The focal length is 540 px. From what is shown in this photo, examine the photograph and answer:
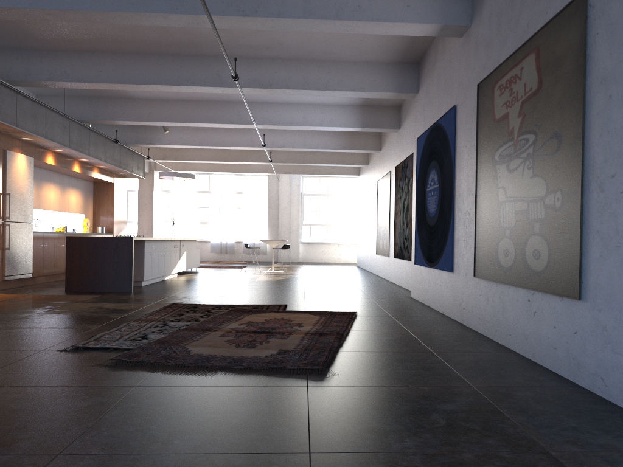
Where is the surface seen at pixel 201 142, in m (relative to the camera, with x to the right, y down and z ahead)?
(-3.60, -2.79, 14.62)

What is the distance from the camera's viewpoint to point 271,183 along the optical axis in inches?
912

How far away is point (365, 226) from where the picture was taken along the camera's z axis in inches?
717

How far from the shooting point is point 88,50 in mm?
8716

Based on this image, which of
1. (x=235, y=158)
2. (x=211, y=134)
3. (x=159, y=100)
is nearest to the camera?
(x=159, y=100)

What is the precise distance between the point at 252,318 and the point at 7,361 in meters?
2.69

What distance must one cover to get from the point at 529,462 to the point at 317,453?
3.05ft

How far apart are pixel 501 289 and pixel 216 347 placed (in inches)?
106

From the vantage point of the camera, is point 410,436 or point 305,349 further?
point 305,349

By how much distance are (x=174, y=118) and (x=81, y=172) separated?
9.21 ft

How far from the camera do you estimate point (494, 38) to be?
544 cm

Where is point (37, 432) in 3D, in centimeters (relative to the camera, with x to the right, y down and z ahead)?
(-144, 91, 262)

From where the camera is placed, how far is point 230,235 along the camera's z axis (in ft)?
75.2

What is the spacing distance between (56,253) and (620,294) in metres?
11.2

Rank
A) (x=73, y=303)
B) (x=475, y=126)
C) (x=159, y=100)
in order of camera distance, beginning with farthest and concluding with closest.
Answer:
1. (x=159, y=100)
2. (x=73, y=303)
3. (x=475, y=126)

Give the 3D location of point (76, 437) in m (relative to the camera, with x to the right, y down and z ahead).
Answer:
(-1.23, 0.92, 2.57)

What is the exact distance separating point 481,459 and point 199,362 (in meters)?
2.39

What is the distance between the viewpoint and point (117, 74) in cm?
881

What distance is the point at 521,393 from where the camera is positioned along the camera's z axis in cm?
344

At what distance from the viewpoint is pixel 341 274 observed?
15.3 meters

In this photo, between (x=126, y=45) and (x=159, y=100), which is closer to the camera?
(x=126, y=45)

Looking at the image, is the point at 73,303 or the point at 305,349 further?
the point at 73,303

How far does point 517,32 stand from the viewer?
4860 mm
